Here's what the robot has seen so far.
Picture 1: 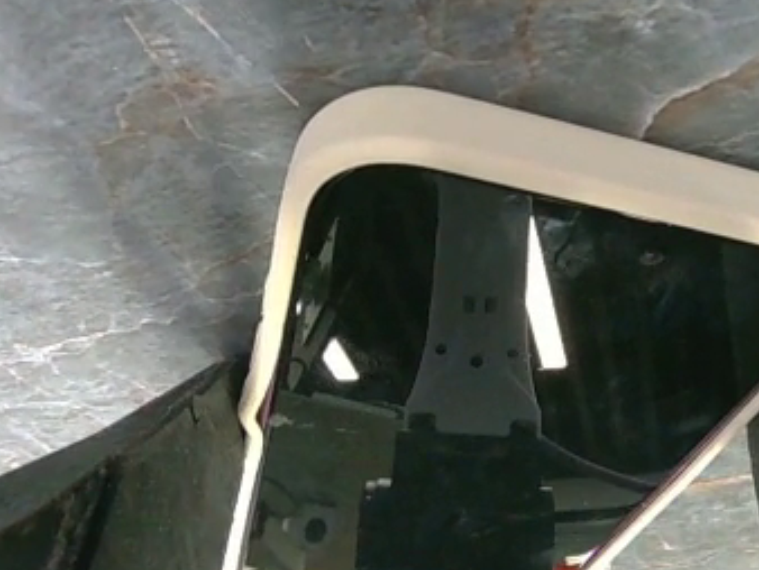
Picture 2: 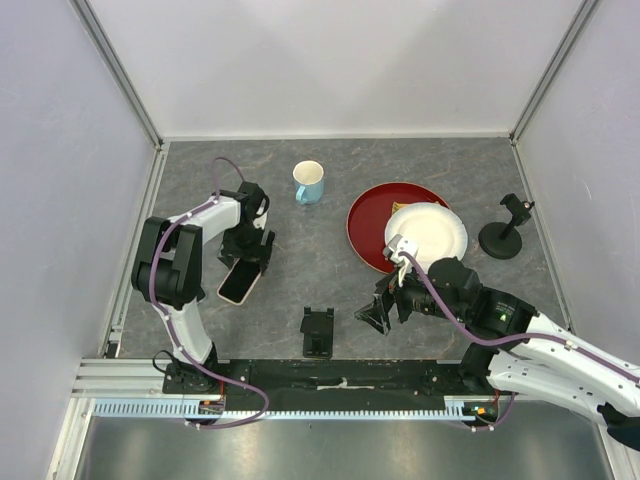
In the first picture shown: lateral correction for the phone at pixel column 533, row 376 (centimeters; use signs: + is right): 0.5
